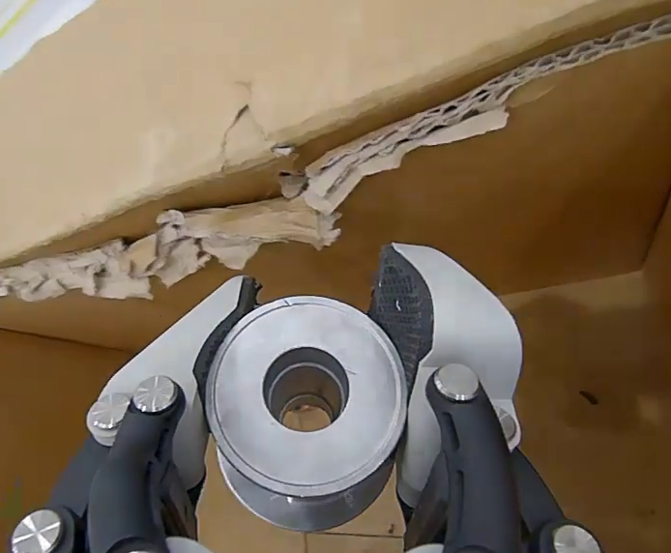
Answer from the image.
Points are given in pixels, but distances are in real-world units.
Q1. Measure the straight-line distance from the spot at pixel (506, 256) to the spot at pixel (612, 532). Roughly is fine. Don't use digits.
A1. Five inches

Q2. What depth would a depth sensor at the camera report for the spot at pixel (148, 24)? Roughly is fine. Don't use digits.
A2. Six inches

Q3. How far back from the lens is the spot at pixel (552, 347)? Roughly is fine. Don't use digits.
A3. Eight inches

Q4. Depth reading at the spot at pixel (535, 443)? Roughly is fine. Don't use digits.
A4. Eight inches

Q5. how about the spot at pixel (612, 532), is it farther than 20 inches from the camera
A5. No

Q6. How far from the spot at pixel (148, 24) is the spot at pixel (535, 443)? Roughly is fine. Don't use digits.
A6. Nine inches

